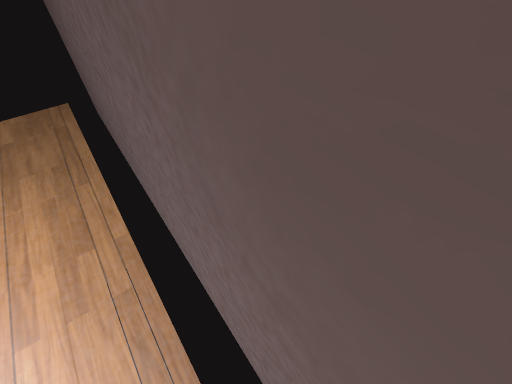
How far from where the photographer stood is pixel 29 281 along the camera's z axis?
5.790ft

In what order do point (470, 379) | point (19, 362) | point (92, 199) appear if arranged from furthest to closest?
point (92, 199)
point (19, 362)
point (470, 379)

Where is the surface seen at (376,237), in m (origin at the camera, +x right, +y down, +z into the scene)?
(0.097, 0.037, 0.219)

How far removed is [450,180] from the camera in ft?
0.493

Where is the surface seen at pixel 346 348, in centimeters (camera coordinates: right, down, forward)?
(11.9, 20.6, 35.8)

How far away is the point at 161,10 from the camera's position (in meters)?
0.375

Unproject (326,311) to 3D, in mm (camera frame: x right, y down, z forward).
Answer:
(93, 158, 359)

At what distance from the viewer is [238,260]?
2.101ft

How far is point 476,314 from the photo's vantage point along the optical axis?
17.4 cm

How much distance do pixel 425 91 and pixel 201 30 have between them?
0.849 ft

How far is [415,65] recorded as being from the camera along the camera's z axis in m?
0.139

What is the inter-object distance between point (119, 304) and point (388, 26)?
190.7cm

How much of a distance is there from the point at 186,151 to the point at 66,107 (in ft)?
12.246

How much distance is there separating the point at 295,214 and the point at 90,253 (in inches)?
80.03

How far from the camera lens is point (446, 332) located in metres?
0.201

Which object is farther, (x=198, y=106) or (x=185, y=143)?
(x=185, y=143)

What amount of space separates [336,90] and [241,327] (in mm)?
1103

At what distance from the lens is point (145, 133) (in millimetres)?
959

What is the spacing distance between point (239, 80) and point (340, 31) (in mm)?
141

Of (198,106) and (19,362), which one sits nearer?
(198,106)

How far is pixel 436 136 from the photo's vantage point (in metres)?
0.146

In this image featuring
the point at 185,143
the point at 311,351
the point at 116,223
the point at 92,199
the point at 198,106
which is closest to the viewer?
the point at 198,106
